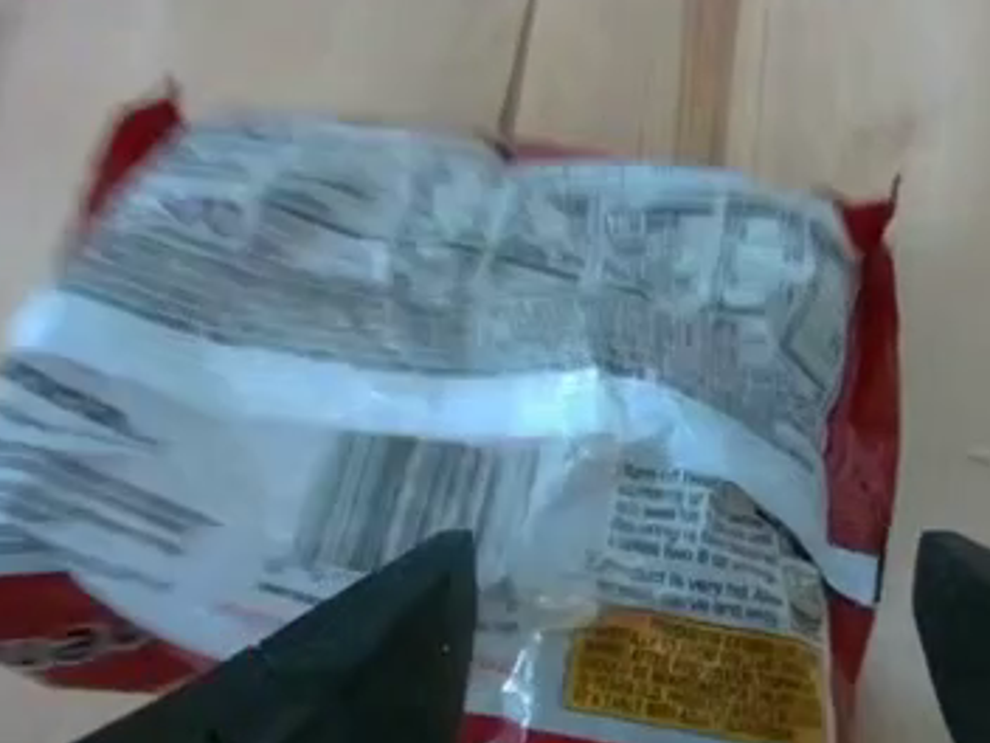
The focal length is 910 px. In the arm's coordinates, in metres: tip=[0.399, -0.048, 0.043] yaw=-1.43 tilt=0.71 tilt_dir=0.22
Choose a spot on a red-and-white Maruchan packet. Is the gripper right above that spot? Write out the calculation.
Red-and-white Maruchan packet: at (386, 333)
Going straight down, the gripper lands at: (699, 577)
Gap right in the picture: about -0.042 m
Gap up in the picture: about 0.034 m
Picture right, in the arm's axes = (cos(yaw), sin(yaw)) = (cos(-1.43), sin(-1.43)) = (0.140, -0.990)
Picture up, in the arm's axes = (-sin(yaw), cos(yaw)) = (0.990, 0.140)
Move = gap right * picture right + gap up * picture up = -0.042 * (0.140, -0.990) + 0.034 * (0.990, 0.140) = (0.028, 0.046) m
Goal = tip + move = (0.399, -0.048) + (0.028, 0.046) = (0.427, -0.002) m
Length of the move = sqrt(0.028^2 + 0.046^2) = 0.054 m
Lined up (within 0.02 m)? 0.054 >= 0.02, so no
